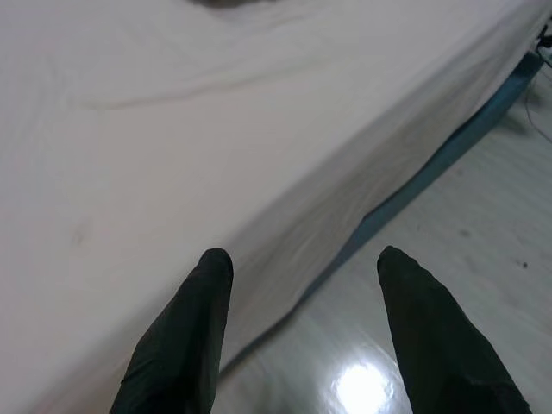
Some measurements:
**Question:** what is distance of the surface at [159, 139] to the camera
**Answer:** ~44.5 centimetres

**Question:** What's the z-distance of the surface at [337, 343] from the camera?
**Answer:** ~73.3 centimetres

**Question:** The surface at [355, 208] — depth?
**Answer:** ~50.9 centimetres

**Question:** The surface at [159, 139] and the surface at [194, 44]: distance?
**Answer:** ~17.6 centimetres

**Question:** In terms of distance to the camera, which is greater: the surface at [219, 170] or the surface at [194, 44]?
**Answer:** The surface at [194, 44]

